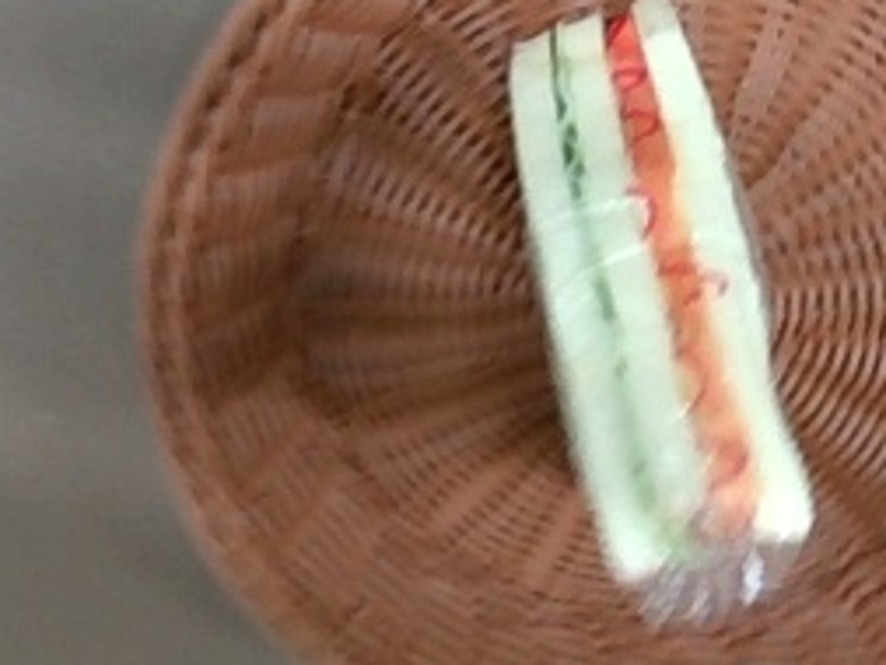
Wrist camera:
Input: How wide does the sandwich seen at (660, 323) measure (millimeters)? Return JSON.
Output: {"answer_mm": 52}
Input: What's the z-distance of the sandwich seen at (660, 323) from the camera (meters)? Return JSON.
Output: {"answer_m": 0.318}
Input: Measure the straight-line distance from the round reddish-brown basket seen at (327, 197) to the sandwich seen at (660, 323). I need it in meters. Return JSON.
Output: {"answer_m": 0.124}
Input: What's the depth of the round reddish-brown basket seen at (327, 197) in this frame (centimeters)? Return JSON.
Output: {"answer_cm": 40.2}
